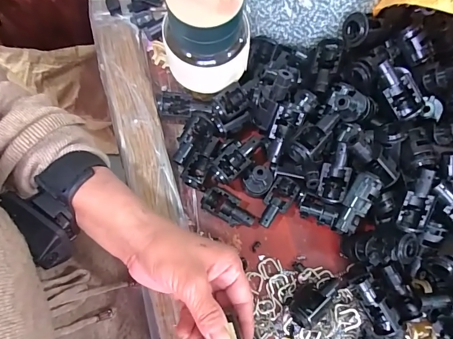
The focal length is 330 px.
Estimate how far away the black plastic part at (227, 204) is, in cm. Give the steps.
Opposite edges: (203, 193), (253, 223)
True span ≈ 5.7 cm
Span in pixels = sqrt((253 - 203)^2 + (223 - 193)^2) = 58 px
Depth = focal length * true span / span in pixels = 330 * 5.7 / 58 = 32.4 cm
